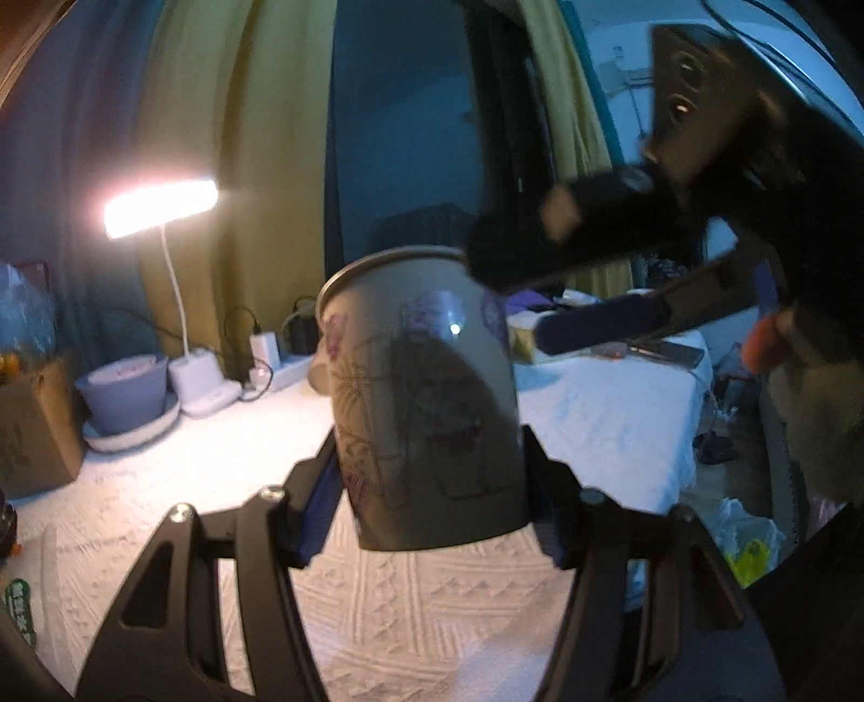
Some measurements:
If the lit desk lamp were nudged slightly leftward in the image, would it get farther sideways from the tan paper cup?
Answer:
yes
If this image were projected onto a see-through screen, is the lit desk lamp on the left or right for viewers on the projector's side?
Answer:
left
Suppose someone insists the tan paper cup is not farther from the camera than the lit desk lamp. Are they wrong or right?
Answer:
right
Would the tan paper cup lead if the lit desk lamp and the tan paper cup got reeled in toward the camera together?
Answer:
yes
